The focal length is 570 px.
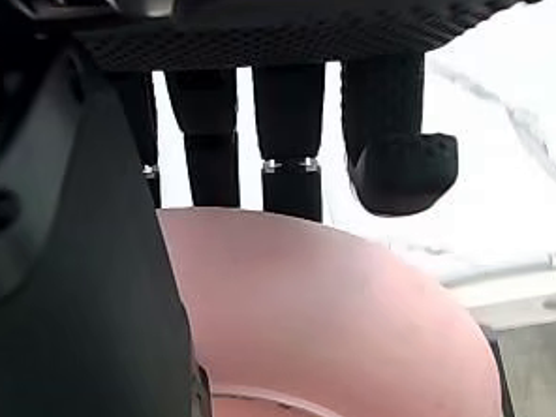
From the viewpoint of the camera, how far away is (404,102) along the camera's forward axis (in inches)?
4.35

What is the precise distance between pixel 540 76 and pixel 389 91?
39.2 centimetres

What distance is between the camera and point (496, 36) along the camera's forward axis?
1.481 ft

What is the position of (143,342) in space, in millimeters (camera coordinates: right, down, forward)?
(-15, 15, 63)

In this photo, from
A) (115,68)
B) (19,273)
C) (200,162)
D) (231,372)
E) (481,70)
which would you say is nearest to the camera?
(19,273)

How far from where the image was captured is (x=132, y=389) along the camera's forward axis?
6.1 centimetres

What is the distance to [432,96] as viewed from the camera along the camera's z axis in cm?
46.3

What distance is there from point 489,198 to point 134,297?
0.438 m

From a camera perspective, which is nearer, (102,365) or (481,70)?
(102,365)

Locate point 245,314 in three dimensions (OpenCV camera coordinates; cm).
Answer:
(-0.7, 2.2, 11.4)

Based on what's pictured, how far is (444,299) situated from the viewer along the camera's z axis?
0.428 feet

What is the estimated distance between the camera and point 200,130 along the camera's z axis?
0.143m

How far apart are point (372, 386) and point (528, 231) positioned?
379 millimetres

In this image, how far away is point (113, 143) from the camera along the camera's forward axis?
0.062 m

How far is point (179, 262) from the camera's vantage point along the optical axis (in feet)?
0.381

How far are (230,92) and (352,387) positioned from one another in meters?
0.073

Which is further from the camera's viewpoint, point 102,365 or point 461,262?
point 461,262

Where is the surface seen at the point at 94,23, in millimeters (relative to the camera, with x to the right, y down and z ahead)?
(-20, -20, 61)

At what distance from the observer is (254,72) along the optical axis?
13.1cm

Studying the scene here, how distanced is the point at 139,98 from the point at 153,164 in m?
0.019

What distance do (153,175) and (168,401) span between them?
3.15 inches

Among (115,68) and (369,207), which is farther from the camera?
(369,207)

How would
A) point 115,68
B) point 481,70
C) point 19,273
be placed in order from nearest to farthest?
point 19,273 < point 115,68 < point 481,70
